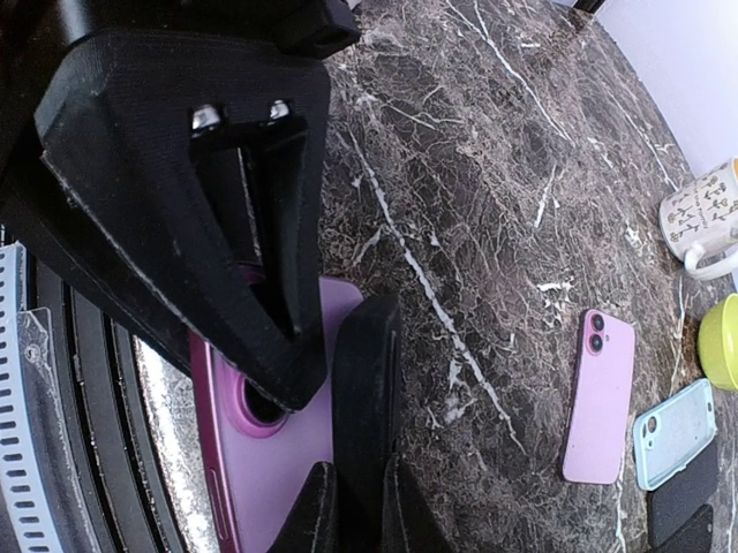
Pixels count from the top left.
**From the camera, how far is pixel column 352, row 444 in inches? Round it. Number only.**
3

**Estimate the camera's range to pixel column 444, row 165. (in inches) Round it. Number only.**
12

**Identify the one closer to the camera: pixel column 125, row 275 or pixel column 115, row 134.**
pixel column 115, row 134

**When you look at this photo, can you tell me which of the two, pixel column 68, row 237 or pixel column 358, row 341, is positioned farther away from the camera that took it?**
pixel column 358, row 341

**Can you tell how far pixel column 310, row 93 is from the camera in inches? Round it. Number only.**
3

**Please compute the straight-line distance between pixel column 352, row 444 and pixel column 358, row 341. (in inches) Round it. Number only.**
1

